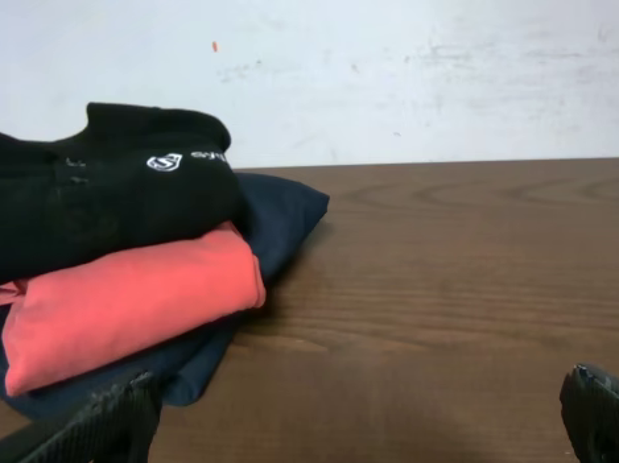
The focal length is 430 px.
forward reach from fingertips to the dark garment at column 287, row 206 = 29.3 cm
the red cloth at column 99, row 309 separation from fingertips = 21.1 cm
fingertip approach distance the black garment at column 123, row 186 = 19.6 cm
